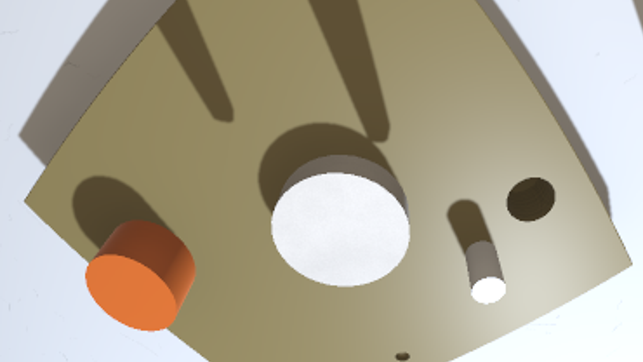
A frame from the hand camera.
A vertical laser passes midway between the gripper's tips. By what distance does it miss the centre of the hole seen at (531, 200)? 6.6 centimeters.
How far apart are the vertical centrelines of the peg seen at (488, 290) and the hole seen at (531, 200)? 3.2 centimeters.
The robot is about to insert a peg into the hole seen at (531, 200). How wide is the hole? 2.1 centimeters.
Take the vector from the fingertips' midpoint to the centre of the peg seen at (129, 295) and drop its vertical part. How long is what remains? 11.1 centimeters.
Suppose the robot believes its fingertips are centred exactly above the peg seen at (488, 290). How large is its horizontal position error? 4.2 centimeters.
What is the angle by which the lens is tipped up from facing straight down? 31°.
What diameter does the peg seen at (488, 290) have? 1.4 centimeters.
